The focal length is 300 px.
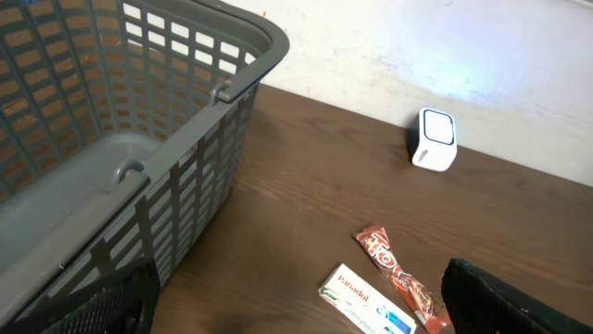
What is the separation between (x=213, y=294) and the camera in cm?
38.9

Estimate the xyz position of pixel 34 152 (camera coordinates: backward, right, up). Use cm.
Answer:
(-38.5, -34.2, 1.9)

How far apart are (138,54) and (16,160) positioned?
200 millimetres

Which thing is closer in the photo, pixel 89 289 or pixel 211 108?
pixel 89 289

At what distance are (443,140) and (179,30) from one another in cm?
54.3

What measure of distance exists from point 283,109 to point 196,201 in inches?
16.92

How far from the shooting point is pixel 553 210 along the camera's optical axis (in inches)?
26.31

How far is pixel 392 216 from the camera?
0.550 metres

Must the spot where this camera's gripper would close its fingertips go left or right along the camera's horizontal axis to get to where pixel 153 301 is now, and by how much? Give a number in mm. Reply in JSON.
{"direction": "left", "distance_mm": 47}

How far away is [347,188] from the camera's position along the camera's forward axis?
573mm

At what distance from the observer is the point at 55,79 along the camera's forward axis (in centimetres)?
37.7

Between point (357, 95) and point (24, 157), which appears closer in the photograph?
point (24, 157)

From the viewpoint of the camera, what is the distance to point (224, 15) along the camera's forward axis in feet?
1.127

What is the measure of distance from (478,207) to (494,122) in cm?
22.9

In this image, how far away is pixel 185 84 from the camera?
417mm

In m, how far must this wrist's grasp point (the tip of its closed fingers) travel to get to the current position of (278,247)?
0.374

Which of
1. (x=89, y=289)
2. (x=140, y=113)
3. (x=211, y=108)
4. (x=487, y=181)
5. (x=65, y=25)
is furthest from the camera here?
(x=487, y=181)

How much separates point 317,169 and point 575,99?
1.901 ft

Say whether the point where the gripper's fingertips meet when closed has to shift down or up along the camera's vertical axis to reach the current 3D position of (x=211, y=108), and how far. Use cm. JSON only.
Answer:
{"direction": "up", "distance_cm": 7.8}

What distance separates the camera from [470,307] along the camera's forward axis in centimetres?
8.2

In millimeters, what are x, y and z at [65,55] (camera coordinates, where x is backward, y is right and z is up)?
(-380, -298, 143)

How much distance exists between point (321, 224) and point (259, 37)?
0.999 feet

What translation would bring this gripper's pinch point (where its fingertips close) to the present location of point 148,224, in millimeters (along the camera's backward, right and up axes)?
(-130, -112, -10)

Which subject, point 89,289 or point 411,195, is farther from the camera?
point 411,195

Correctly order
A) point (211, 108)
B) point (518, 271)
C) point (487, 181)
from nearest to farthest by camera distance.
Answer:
point (211, 108)
point (518, 271)
point (487, 181)

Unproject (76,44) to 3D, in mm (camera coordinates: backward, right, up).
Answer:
(-386, -288, 159)

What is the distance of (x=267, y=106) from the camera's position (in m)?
0.702
